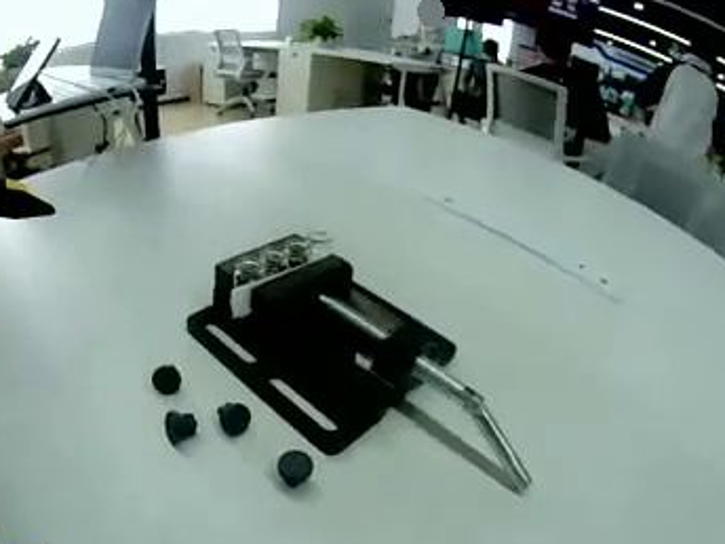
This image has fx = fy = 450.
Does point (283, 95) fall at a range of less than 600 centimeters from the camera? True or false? true
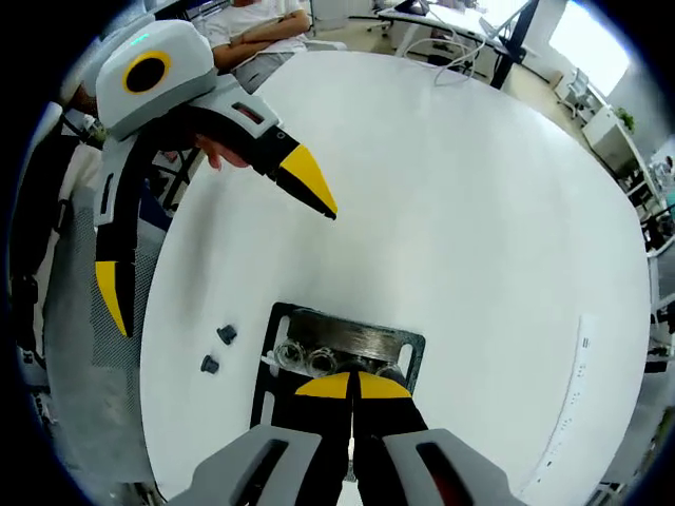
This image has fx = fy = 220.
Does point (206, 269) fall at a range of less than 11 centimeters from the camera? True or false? false
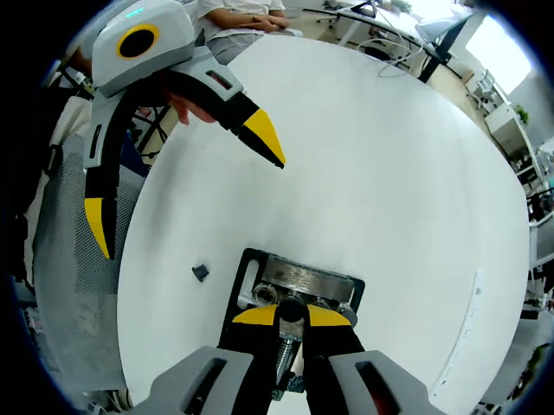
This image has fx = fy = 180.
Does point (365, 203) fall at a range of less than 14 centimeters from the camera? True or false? false
